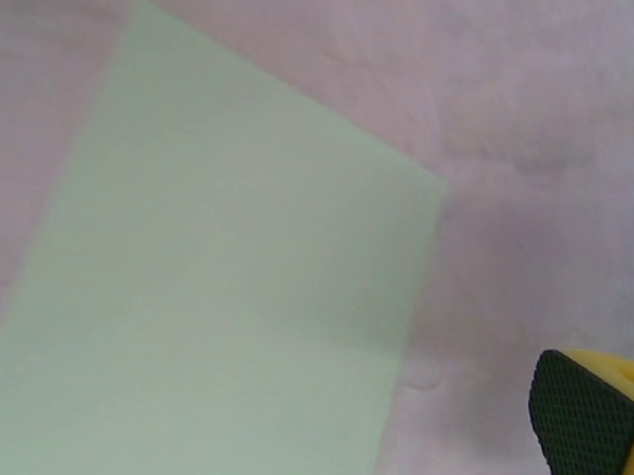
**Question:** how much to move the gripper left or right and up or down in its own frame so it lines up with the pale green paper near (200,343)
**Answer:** 0.019 m to the left, 0.090 m down

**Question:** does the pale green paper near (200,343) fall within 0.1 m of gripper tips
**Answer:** no

